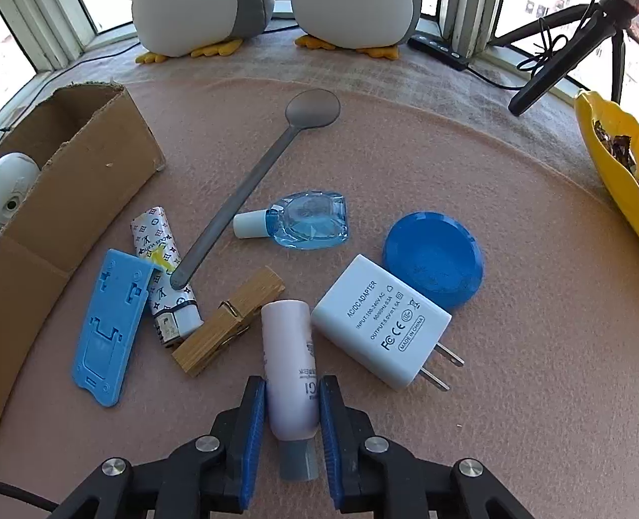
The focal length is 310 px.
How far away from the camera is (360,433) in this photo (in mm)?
81

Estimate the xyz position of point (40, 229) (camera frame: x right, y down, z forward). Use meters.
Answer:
(-0.141, -0.023, 0.112)

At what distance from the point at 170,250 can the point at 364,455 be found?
0.424 feet

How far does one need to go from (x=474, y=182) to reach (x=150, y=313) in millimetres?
200

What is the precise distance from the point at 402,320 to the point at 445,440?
5.8 cm

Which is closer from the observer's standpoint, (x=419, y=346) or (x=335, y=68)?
(x=419, y=346)

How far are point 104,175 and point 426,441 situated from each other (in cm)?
21.2

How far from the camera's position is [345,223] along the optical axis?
5.64 inches

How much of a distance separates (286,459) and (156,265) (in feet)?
0.34

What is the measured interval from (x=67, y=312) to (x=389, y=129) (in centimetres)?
23.6

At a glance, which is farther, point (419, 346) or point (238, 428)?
point (419, 346)

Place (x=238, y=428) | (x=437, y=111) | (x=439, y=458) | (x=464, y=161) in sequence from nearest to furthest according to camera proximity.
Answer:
(x=238, y=428) < (x=439, y=458) < (x=464, y=161) < (x=437, y=111)

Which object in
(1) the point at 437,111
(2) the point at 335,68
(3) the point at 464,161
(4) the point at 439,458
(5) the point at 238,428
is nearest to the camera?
(5) the point at 238,428

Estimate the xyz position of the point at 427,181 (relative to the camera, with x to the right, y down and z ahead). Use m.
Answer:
(0.064, -0.047, 0.173)

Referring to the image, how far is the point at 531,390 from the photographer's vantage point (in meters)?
0.12

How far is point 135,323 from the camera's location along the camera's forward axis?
0.12 metres

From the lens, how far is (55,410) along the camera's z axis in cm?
11.1

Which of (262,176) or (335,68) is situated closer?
(262,176)

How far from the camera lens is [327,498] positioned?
0.10 meters

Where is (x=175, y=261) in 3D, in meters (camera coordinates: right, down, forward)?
(-0.071, -0.001, 0.142)

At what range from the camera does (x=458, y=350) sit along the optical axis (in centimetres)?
12.8

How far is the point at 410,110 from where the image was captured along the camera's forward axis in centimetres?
20.6

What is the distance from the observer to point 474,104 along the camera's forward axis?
221 millimetres
